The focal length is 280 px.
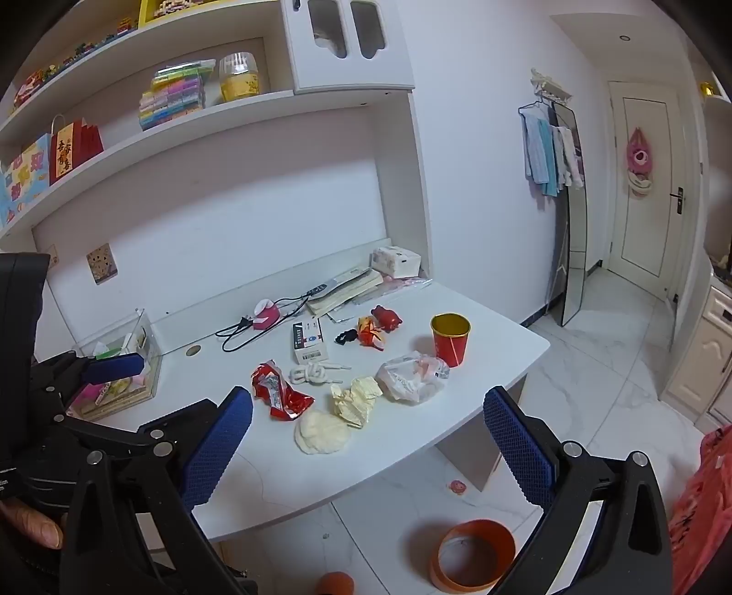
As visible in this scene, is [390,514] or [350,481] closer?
[350,481]

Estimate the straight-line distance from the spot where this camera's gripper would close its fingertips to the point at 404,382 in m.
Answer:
0.315

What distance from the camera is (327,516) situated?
86.1 centimetres

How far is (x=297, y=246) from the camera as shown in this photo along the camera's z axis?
77.9 centimetres

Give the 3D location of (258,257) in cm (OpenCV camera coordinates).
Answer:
(-29.6, -14.6, 73.7)

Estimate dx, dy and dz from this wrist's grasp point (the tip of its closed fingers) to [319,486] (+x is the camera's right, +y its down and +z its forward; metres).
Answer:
(-0.063, 0.202, 0.196)

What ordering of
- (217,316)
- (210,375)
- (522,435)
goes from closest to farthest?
(522,435)
(210,375)
(217,316)

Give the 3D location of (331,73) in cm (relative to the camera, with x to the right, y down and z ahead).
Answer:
(-6.8, -48.6, 42.5)

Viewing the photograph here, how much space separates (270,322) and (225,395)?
0.253 m

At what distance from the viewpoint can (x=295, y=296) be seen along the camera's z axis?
81.0 centimetres

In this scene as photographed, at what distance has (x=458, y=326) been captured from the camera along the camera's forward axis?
0.491m

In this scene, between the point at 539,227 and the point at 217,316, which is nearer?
the point at 217,316

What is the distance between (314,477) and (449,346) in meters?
0.300

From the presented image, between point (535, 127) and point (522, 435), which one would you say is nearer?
point (522, 435)

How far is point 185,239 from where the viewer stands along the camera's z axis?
2.026ft

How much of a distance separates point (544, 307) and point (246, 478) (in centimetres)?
200.5

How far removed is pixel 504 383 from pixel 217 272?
0.730 meters

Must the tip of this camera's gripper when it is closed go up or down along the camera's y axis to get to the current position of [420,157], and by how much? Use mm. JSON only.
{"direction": "up", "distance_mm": 419}

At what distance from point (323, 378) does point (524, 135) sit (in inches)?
56.43

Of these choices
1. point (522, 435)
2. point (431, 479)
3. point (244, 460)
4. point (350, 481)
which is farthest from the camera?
point (431, 479)

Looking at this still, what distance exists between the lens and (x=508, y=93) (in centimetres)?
90.4

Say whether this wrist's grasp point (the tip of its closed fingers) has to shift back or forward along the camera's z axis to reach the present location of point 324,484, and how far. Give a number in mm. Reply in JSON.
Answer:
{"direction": "forward", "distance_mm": 200}

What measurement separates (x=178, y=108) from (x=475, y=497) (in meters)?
1.418

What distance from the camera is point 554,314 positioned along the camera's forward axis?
5.615ft

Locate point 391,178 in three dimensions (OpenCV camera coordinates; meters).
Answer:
(0.077, -0.382, 0.754)

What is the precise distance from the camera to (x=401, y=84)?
497 mm

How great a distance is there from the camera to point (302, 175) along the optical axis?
2.310ft
